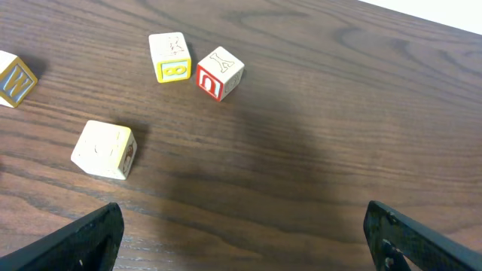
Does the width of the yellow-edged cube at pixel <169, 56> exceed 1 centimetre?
yes
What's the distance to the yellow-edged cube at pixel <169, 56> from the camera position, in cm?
roughly 20.3 centimetres
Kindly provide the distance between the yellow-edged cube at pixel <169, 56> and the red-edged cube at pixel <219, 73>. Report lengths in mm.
roughly 44 millimetres
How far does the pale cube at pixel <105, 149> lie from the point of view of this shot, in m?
roughly 0.158 metres
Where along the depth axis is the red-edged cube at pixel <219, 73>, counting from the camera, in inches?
roughly 8.1 inches
